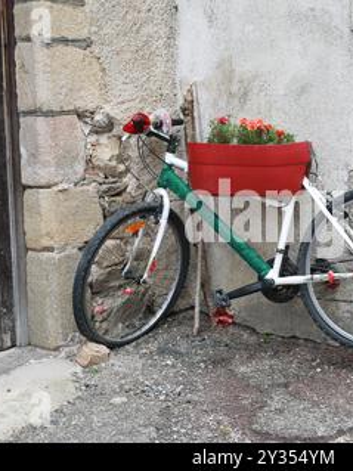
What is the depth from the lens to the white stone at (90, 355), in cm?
438.3
